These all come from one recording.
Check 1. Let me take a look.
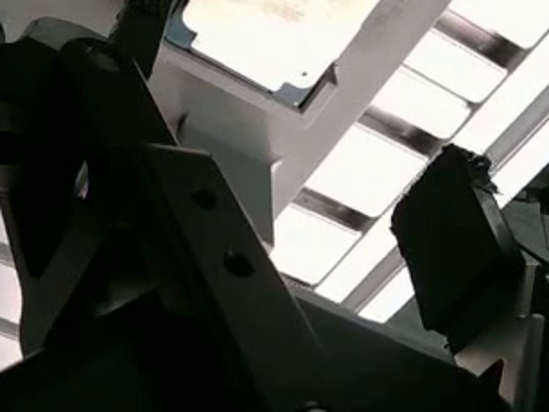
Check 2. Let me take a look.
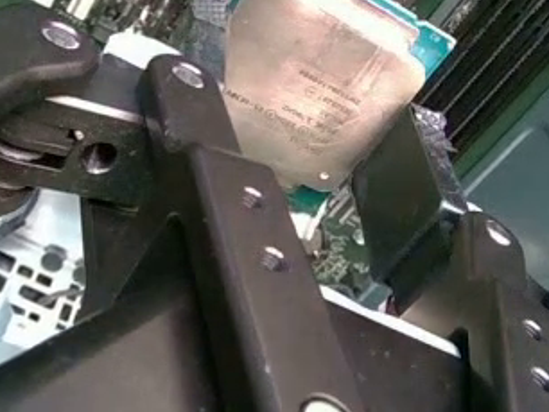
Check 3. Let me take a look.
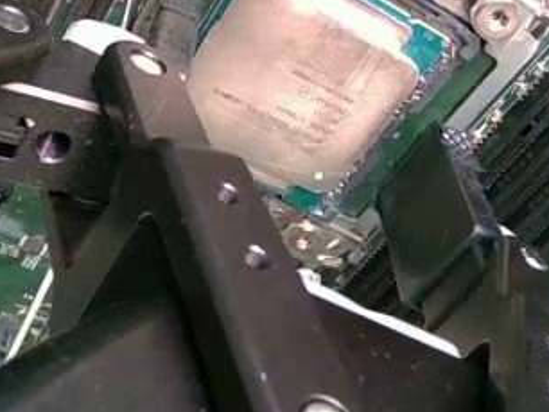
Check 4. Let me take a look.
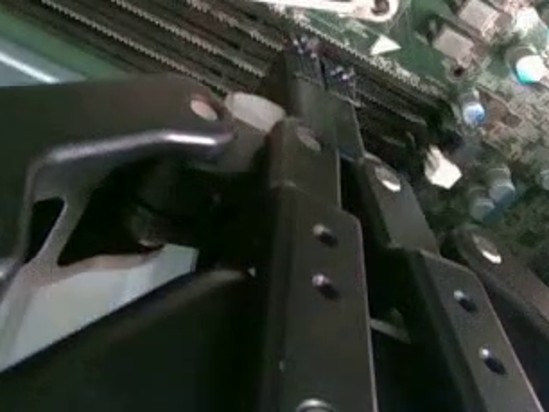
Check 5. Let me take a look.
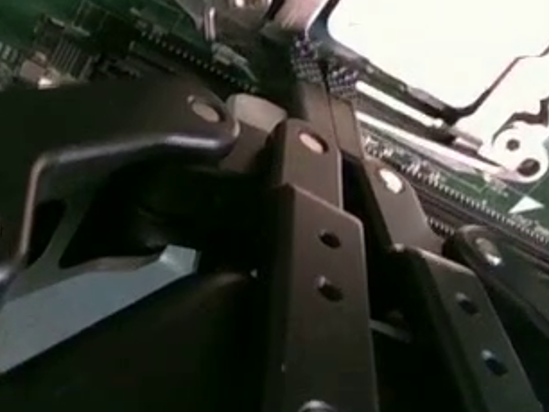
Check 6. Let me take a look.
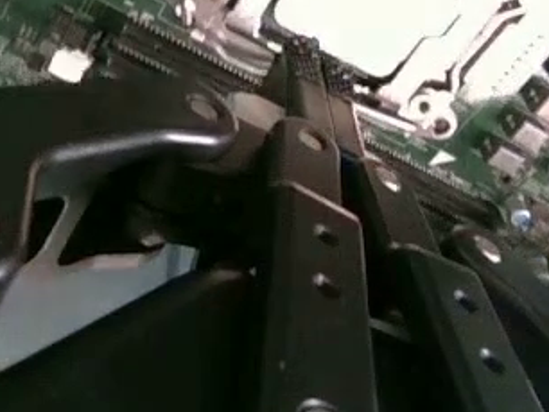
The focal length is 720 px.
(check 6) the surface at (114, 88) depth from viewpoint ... 0.104 m.
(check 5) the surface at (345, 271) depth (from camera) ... 0.089 m.
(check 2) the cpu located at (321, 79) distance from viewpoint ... 0.143 m.
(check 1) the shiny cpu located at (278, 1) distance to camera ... 0.182 m.
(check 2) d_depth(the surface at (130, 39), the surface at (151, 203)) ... 0.026 m.
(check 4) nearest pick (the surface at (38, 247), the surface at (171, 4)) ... The surface at (38, 247).
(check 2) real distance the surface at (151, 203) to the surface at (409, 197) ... 0.060 m.
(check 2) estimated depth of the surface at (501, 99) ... 0.277 m.
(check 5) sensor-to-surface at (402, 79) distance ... 0.149 m.
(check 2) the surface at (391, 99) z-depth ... 0.147 m.
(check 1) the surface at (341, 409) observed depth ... 0.069 m.
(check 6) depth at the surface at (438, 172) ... 0.229 m.
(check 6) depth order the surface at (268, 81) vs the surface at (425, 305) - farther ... The surface at (268, 81).
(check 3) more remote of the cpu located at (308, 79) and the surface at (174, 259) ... The cpu located at (308, 79).
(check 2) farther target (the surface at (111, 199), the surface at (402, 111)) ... The surface at (402, 111).
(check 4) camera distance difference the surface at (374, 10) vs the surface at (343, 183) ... 0.072 m.
